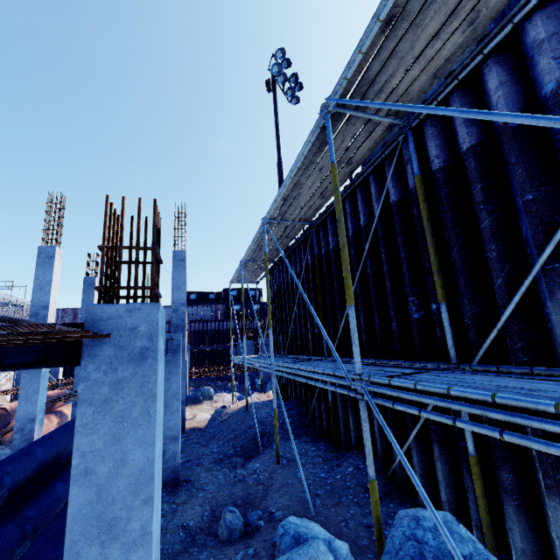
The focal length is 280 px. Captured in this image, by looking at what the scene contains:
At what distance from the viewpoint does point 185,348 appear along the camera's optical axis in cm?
1185

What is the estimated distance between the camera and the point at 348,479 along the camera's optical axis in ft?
17.6

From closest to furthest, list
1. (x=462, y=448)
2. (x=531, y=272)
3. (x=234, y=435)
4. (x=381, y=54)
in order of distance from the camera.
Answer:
1. (x=531, y=272)
2. (x=381, y=54)
3. (x=462, y=448)
4. (x=234, y=435)

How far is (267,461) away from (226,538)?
2389 mm

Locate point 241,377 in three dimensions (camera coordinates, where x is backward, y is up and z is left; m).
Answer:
(-26.53, -9.24, 3.61)

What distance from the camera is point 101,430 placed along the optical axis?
2.29 meters

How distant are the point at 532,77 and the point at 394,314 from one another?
3.62 meters

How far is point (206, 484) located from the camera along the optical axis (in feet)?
21.6

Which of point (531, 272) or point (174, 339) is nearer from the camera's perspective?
point (531, 272)

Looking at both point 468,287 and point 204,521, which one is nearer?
point 468,287

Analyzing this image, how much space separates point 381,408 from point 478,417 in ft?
6.87

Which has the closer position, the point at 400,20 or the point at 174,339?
the point at 400,20

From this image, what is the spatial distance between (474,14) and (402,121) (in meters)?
1.52

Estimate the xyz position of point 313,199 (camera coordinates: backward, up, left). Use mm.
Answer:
(-7031, 2032, -846)

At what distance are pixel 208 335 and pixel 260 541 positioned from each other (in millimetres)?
32952

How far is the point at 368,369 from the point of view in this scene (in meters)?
4.30

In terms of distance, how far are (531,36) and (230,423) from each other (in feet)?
38.0

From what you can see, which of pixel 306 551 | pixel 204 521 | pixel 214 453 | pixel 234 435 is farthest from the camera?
pixel 234 435

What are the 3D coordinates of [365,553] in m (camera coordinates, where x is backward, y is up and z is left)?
(-3.65, -3.56, -1.11)

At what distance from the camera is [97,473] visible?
223 cm

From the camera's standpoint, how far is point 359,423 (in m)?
6.43

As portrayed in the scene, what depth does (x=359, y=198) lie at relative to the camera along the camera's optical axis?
625cm

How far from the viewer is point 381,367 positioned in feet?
15.1
